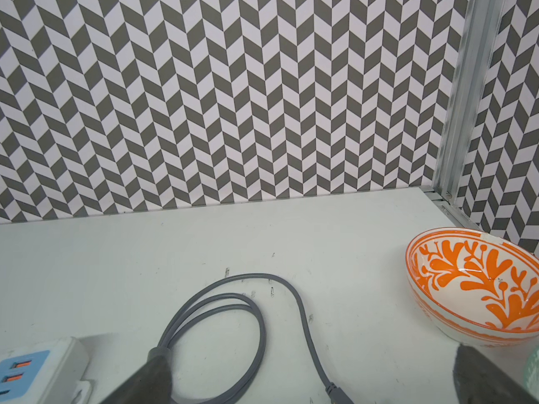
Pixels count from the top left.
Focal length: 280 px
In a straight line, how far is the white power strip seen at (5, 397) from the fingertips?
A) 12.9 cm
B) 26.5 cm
B
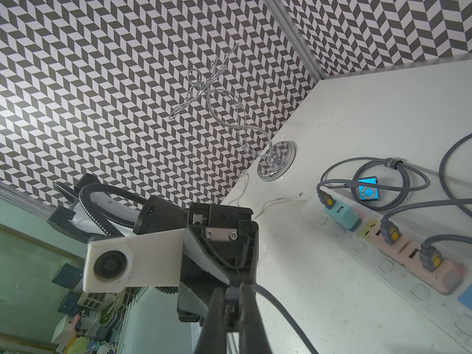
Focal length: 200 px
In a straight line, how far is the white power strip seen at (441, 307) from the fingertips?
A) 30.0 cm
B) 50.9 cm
A
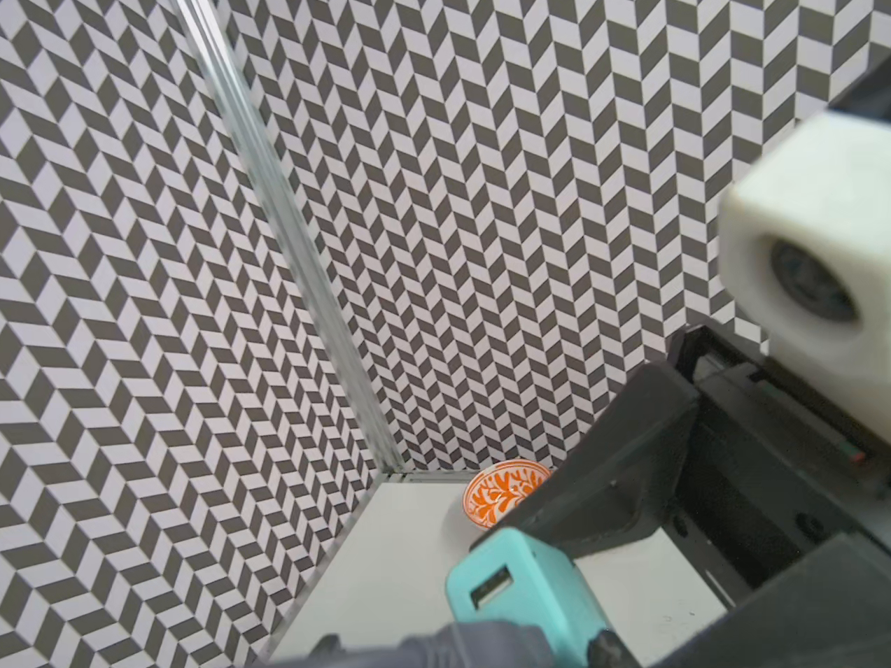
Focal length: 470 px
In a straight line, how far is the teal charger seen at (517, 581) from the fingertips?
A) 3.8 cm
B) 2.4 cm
B
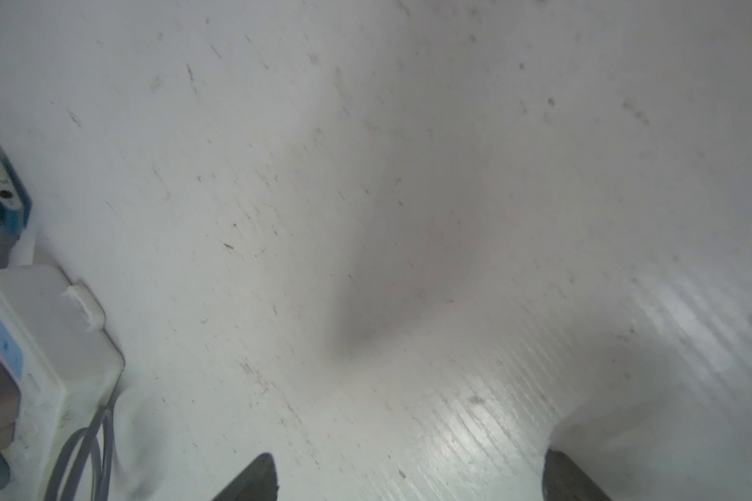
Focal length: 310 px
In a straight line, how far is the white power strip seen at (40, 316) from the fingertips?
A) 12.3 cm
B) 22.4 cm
B
